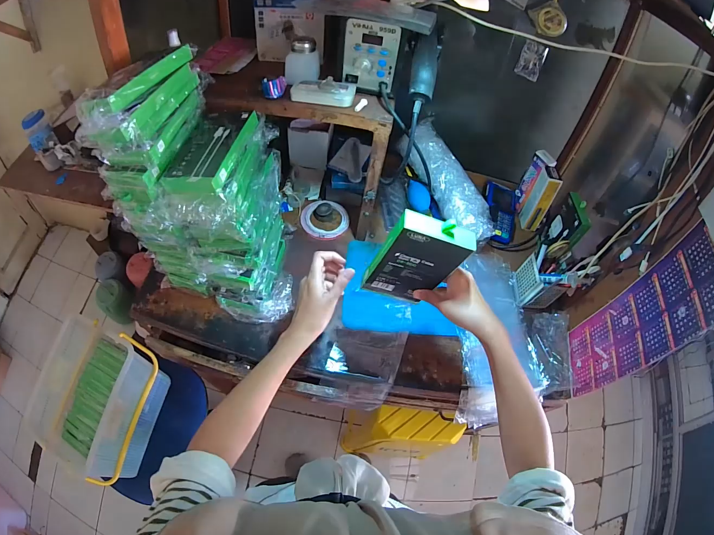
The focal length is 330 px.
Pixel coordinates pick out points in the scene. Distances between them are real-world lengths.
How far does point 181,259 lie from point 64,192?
61.0 cm

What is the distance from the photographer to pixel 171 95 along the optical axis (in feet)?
1.17

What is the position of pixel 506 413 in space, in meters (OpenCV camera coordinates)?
(0.190, 0.187, 0.361)

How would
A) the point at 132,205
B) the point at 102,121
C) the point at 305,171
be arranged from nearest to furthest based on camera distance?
the point at 102,121 → the point at 132,205 → the point at 305,171

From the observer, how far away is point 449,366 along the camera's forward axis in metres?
0.59

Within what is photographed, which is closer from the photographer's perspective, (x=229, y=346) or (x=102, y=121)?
(x=102, y=121)

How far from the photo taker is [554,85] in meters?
0.60

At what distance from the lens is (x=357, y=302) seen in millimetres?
621

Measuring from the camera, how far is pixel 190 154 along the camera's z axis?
0.41m

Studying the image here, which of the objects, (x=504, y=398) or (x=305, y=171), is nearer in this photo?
(x=504, y=398)

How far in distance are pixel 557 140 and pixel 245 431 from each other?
2.880 ft

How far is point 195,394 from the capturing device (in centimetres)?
78.8

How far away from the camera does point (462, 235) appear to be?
36.1 cm

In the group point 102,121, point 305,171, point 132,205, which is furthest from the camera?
point 305,171

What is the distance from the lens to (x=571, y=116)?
24.17 inches

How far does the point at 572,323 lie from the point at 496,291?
0.20 meters

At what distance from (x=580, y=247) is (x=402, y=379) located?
0.72m

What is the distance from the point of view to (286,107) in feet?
1.51

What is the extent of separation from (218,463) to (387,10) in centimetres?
59.5

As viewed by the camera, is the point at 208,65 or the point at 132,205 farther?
the point at 208,65

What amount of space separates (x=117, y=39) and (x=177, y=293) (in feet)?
1.56

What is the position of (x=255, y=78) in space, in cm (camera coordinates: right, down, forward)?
(-17.1, -32.1, 48.2)

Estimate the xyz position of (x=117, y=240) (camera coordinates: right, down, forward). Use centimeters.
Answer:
(-106.0, -9.8, 119.5)
